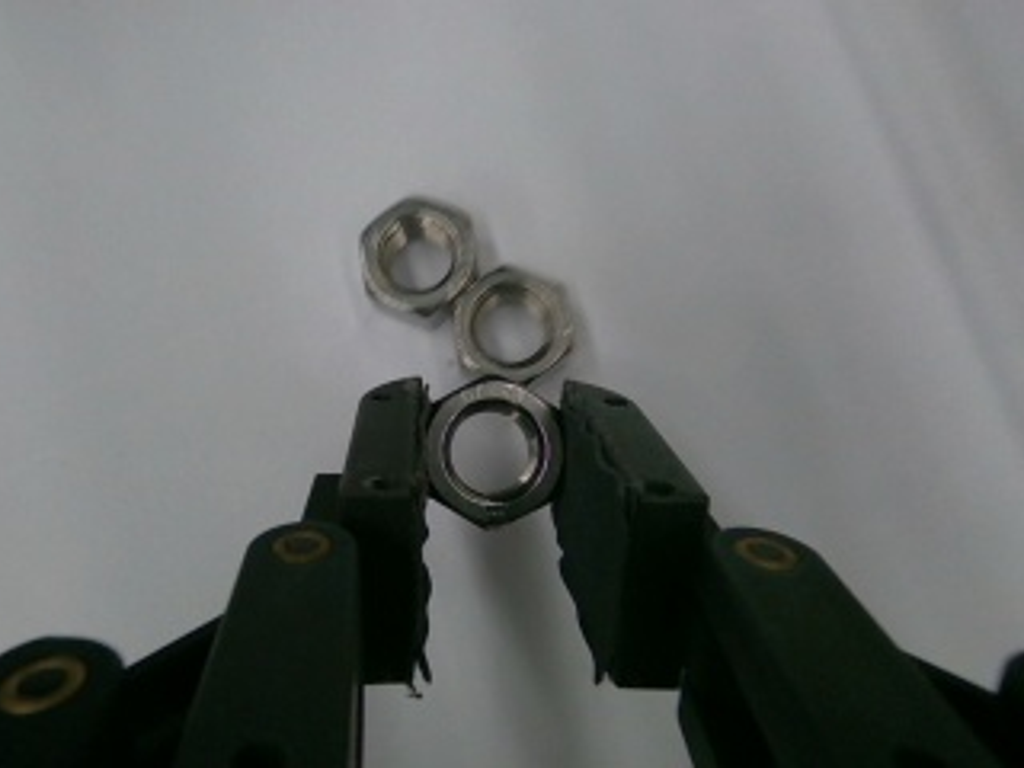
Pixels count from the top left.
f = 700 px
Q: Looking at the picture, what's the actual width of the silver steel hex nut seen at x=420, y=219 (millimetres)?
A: Looks like 21 mm.
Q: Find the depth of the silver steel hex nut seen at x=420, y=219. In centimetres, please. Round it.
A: Around 13 cm.
